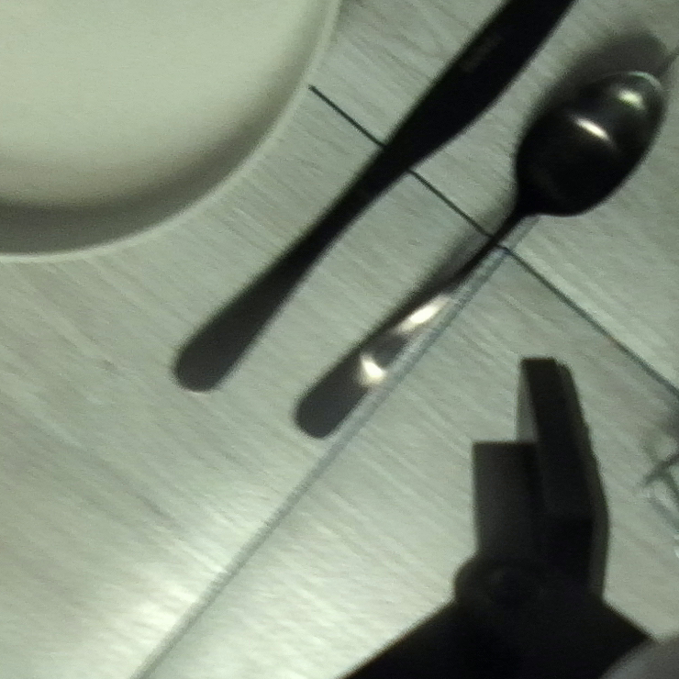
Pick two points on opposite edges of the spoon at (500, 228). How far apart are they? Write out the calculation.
Physical size ≈ 19.5 cm
Opposite edges: (302, 428), (653, 76)
Size in pixels = √((653 - 302)² + (428 - 76)²) = 497 px
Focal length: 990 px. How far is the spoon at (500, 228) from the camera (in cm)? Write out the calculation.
Depth = focal length · physical size / size in pixels = 990 · 19.5 / 497 = 38.8 cm
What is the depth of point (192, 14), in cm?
36.7
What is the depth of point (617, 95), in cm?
35.5
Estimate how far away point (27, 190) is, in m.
0.39
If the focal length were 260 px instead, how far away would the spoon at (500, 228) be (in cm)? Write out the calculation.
Depth = focal length · physical size / size in pixels = 260 · 19.5 / 497 = 10.2 cm
